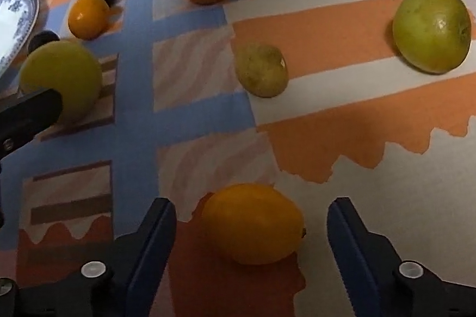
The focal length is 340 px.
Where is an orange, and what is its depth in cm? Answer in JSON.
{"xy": [253, 224], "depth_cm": 11.5}
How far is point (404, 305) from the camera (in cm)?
6.3
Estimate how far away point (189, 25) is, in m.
0.226
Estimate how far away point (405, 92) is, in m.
0.174
